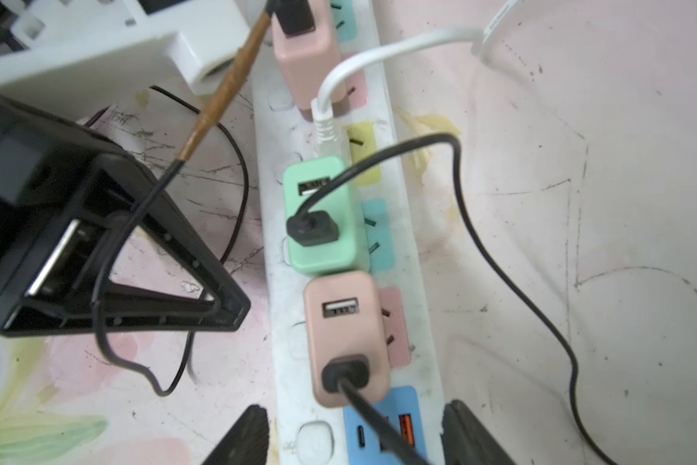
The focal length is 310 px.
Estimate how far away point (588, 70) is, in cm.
18.9
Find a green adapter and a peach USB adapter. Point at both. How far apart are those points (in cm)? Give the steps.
Green adapter: at (342, 255), depth ≈ 10.3 cm
Peach USB adapter: at (342, 303), depth ≈ 10.5 cm
Gap in the image plane ≈ 1.5 cm
Depth gap = 10.5 − 10.3 = 0.2 cm
Distance = √(gap in the image plane² + depth gap²) = √(1.5² + 0.2²) = 1.5 cm
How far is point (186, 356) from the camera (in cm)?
18.3
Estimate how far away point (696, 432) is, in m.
0.147
